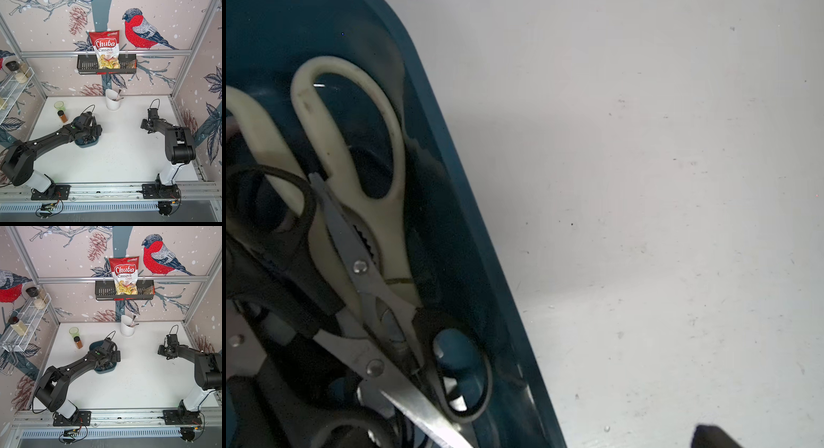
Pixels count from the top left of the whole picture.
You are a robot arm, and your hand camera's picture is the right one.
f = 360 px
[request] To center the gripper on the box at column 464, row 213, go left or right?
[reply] Left
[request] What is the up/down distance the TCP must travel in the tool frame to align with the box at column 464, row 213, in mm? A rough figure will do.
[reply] Up: 39 millimetres
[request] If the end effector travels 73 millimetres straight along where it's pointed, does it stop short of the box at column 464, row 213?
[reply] No
